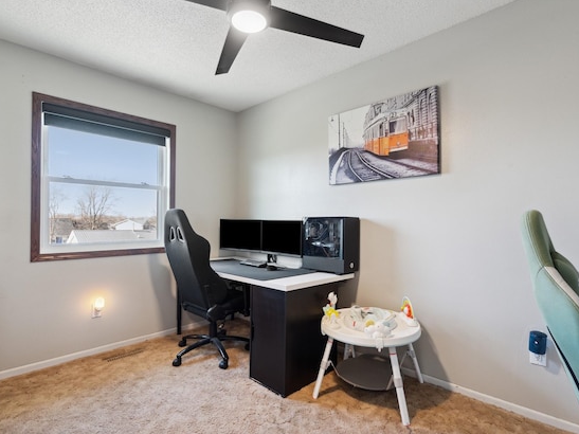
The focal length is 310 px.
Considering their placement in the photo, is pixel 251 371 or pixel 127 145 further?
pixel 127 145

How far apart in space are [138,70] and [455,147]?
260 centimetres

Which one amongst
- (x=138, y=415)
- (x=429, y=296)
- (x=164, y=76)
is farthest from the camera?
(x=164, y=76)

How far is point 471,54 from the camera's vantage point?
2.02 metres

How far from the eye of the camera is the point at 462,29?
6.76 feet

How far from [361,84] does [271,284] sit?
176 centimetres

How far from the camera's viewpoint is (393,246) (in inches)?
92.5

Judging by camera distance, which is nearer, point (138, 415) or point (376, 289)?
point (138, 415)

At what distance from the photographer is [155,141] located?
3.06m

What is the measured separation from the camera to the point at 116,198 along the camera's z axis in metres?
2.87

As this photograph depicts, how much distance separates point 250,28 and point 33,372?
279cm

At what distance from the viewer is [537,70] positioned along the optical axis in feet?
5.87

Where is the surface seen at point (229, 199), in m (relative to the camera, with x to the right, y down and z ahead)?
(-0.71, -0.20, 3.68)

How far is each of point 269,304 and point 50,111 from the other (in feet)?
7.44

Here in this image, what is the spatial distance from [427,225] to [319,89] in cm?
157

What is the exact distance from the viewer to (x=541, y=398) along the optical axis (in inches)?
68.6

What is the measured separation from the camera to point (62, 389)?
6.75ft

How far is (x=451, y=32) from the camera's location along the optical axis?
82.8 inches

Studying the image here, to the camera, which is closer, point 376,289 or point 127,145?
point 376,289

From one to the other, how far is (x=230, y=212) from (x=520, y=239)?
2.78 m

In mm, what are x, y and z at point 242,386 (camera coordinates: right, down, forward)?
(-317, 1159, 2112)

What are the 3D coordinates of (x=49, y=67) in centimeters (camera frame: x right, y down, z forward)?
(-187, -116, 241)

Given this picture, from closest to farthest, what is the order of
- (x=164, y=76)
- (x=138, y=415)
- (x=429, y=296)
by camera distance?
(x=138, y=415)
(x=429, y=296)
(x=164, y=76)
